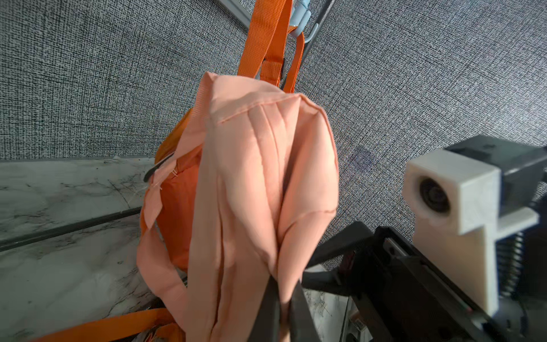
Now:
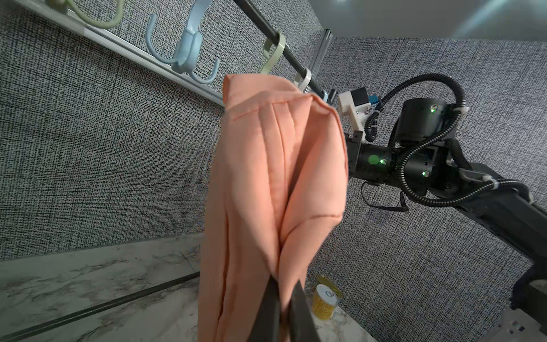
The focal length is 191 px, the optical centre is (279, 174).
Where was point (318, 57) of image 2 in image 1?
out of view
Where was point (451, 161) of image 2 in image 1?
moved
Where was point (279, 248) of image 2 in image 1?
moved
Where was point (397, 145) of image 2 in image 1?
moved
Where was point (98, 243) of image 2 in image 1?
out of view
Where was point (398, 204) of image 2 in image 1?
[386, 152]
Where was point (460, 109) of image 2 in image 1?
moved
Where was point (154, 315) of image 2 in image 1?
[56, 267]
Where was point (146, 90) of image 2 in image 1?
out of view
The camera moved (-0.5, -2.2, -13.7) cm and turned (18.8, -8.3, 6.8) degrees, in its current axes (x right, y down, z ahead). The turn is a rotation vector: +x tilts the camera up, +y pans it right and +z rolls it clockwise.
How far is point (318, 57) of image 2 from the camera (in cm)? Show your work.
Same point in image 1: out of view, so can't triangulate
Estimated depth ≈ 87.2 cm
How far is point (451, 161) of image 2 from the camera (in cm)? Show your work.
Same point in image 1: it moved, so can't triangulate
Estimated depth ≈ 27.7 cm
